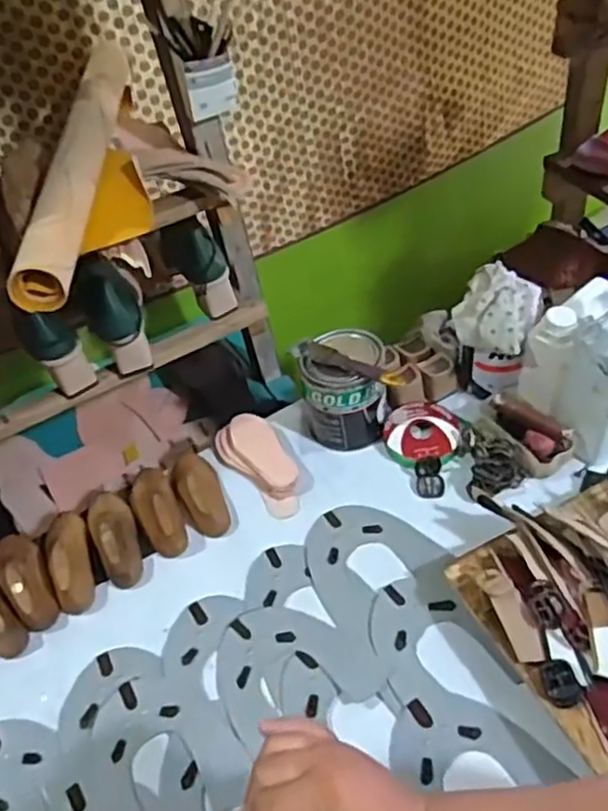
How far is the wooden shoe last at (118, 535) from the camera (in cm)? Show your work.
Edge pixels: (101, 493), (132, 587)
Real size ≈ 11.8 cm
Apparent size = √((132 - 101)² + (587 - 493)²) = 99 px
Focal length ≈ 680 px
Depth = focal length × real size / apparent size = 680 × 11.8 / 99 = 81.1 cm
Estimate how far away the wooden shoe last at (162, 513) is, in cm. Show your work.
Edge pixels: (142, 470), (177, 557)
Real size ≈ 11.5 cm
Apparent size = √((177 - 142)² + (557 - 470)²) = 94 px
Depth = focal length × real size / apparent size = 680 × 11.5 / 94 = 83.2 cm
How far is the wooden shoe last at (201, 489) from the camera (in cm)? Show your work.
Edge pixels: (181, 453), (223, 536)
Real size ≈ 11.6 cm
Apparent size = √((223 - 181)² + (536 - 453)²) = 93 px
Depth = focal length × real size / apparent size = 680 × 11.6 / 93 = 84.8 cm
